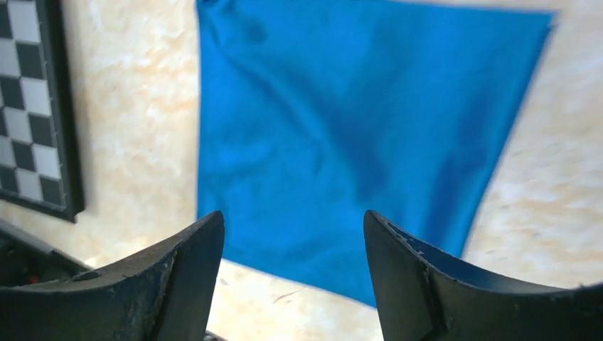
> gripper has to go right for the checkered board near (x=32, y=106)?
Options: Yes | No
No
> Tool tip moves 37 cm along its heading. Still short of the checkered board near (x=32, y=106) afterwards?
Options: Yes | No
No
